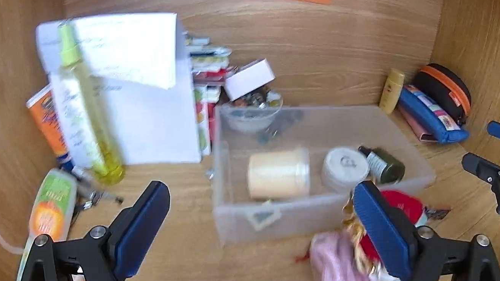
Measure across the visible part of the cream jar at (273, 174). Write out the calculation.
Physical size ≈ 6.7 cm
Endpoints: (246, 178), (309, 171)
Size in the image = sqrt((309 - 246)^2 + (178 - 171)^2) = 63 px
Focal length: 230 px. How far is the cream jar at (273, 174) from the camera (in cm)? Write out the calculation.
Depth = focal length * physical size / size in the image = 230 * 6.7 / 63 = 24.5 cm
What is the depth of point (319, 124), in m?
0.345
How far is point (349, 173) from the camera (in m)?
0.283
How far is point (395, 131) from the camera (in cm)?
30.4
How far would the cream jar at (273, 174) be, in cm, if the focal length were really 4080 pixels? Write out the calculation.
Depth = focal length * physical size / size in the image = 4080 * 6.7 / 63 = 433.9 cm
